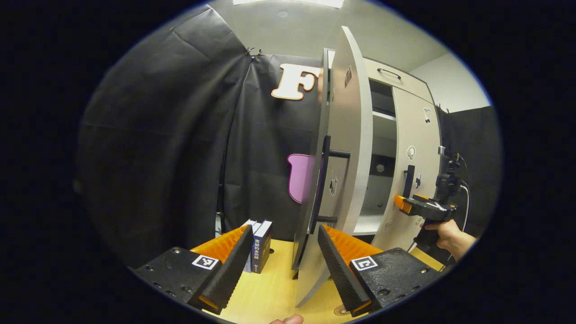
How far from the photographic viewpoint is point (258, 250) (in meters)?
0.411

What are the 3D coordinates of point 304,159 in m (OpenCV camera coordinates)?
(0.083, -0.024, 0.684)

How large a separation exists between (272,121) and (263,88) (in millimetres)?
238

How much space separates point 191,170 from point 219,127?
0.825 feet

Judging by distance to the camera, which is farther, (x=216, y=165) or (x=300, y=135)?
(x=300, y=135)

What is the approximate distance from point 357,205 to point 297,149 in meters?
0.571

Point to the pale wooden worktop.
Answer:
[270, 290]

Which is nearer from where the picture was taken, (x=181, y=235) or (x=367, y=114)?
(x=367, y=114)

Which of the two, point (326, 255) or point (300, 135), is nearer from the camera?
point (326, 255)

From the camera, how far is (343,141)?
0.203m

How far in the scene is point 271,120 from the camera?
0.687m

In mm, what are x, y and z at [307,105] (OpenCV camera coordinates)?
(103, -344, 679)

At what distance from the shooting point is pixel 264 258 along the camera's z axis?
484mm

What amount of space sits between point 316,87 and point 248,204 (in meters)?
0.809

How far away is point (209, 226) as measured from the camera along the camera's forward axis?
0.581m

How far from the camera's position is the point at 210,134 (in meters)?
0.545

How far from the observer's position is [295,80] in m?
0.672

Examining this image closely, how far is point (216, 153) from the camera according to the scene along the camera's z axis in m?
0.589
